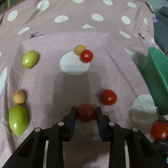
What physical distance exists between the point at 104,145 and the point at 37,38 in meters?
0.288

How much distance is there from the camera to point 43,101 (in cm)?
12.5

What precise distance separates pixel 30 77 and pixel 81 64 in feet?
0.389

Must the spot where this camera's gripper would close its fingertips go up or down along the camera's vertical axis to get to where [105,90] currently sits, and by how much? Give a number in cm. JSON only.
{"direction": "up", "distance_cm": 3.1}

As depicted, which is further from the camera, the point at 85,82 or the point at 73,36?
the point at 73,36

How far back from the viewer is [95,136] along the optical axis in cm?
10.8

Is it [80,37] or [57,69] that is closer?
[57,69]

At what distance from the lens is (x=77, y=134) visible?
0.108 metres

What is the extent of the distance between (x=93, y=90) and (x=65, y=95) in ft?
0.169

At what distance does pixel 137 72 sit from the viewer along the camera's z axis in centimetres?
14.5

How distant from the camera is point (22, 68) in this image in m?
0.143

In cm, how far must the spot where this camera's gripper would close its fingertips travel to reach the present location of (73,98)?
2.9

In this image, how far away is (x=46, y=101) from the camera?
0.127 meters

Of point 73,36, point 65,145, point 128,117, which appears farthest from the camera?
point 73,36

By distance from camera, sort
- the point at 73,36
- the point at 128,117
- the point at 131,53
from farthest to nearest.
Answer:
the point at 131,53 → the point at 73,36 → the point at 128,117

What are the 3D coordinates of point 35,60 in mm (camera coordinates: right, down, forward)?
(-109, -54, 149)

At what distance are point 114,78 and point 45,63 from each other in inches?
6.17

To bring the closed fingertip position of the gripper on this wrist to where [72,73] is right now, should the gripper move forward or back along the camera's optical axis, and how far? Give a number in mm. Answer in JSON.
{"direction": "forward", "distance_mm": 32}

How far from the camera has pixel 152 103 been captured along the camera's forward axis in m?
0.112

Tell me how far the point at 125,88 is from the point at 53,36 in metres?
0.221

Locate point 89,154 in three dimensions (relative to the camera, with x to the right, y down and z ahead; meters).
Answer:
(0.007, 0.108, 0.087)

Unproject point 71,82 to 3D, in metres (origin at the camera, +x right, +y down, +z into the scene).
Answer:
(-0.024, -0.003, 0.151)

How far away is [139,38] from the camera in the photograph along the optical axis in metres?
0.343

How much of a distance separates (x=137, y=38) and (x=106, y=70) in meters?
0.401

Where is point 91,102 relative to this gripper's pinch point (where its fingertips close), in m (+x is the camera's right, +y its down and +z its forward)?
(0.009, -0.009, 0.007)

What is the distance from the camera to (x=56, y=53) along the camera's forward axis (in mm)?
181

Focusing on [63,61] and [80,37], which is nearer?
[63,61]
